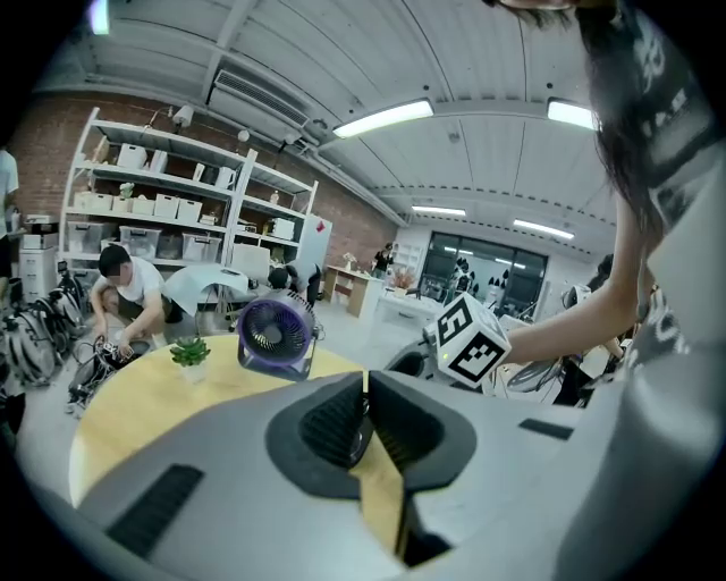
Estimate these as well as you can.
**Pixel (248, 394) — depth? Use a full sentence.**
Relative to the camera, pixel (248, 394) sits at a depth of 10.0 inches.

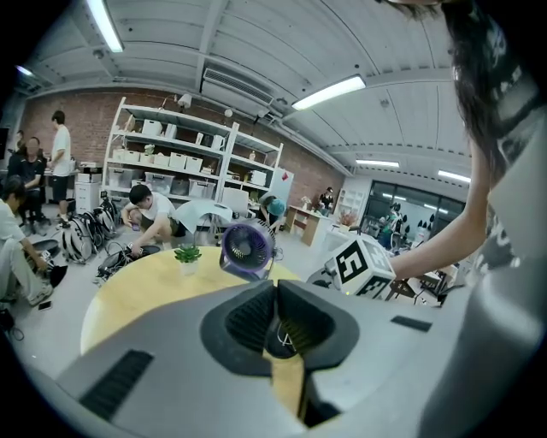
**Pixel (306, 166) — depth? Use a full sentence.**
Relative to the camera, pixel (306, 166) sits at a depth of 147.0 inches.

